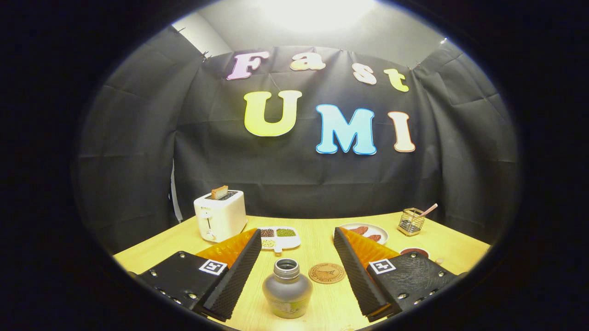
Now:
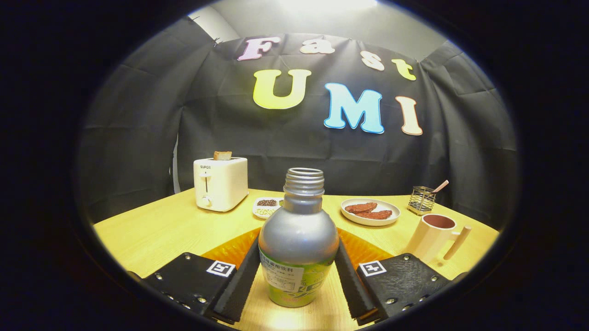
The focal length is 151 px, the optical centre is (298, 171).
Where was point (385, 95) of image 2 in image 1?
[377, 112]
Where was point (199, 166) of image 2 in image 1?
[199, 207]
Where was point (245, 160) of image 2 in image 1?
[241, 194]
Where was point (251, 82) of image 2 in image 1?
[242, 106]
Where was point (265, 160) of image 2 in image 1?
[260, 188]
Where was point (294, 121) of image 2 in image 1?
[287, 147]
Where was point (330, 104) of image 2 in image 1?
[321, 128]
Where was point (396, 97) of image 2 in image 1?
[389, 113]
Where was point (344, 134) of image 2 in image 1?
[336, 158]
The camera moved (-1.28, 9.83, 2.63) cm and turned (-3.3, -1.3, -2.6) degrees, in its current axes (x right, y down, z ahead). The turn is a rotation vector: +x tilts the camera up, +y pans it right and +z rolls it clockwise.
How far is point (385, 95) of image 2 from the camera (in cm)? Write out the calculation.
Same point in image 1: (377, 112)
Lens distortion: too large to triangulate
Estimated depth ≈ 64.9 cm
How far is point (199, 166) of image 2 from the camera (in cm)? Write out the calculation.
Same point in image 1: (199, 207)
Lens distortion: too large to triangulate
Estimated depth ≈ 34.9 cm
